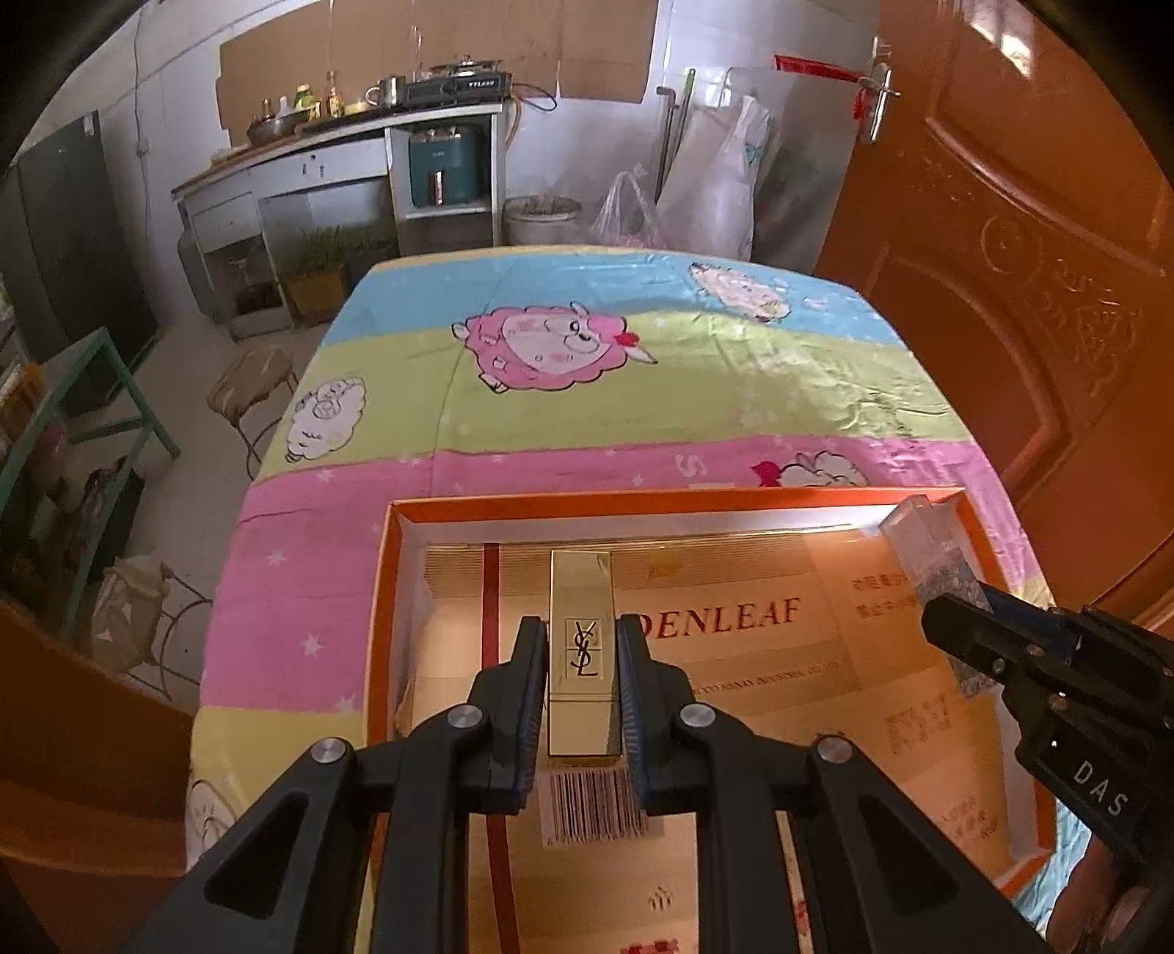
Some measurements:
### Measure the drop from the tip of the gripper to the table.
4.2 cm

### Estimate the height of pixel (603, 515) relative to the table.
2.0 cm

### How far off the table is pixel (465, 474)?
0.0 cm

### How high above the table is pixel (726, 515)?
1.7 cm

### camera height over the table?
16.9 cm

